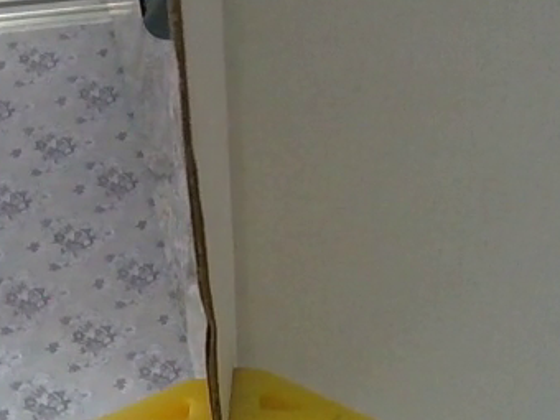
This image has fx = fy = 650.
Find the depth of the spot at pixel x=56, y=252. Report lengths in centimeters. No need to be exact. Maybe 74 cm.
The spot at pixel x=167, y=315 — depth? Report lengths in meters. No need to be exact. Around 0.76 m.
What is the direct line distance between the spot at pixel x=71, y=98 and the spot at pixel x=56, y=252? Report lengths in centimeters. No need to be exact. They're about 20 cm apart.
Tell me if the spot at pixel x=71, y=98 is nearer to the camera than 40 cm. No
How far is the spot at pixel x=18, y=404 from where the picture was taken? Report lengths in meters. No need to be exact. Around 0.69 m.
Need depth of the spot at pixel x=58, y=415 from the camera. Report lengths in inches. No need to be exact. 28 in.
